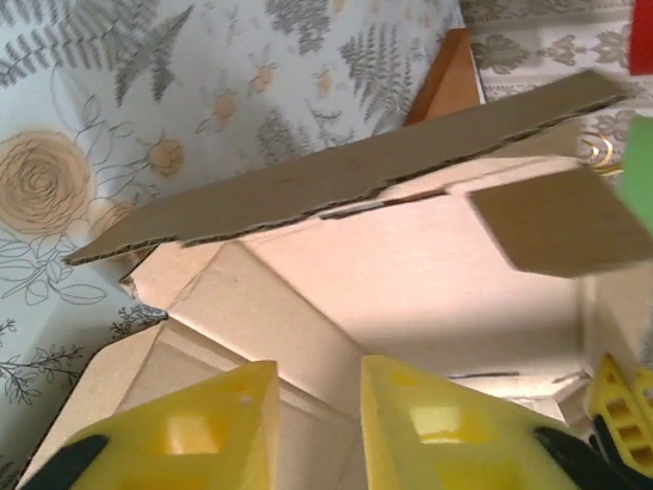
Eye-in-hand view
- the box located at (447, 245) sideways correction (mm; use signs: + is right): +63
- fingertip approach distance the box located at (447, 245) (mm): 125
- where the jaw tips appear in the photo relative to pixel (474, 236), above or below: below
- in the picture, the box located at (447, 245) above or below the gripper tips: above
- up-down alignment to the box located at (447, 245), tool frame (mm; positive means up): -41
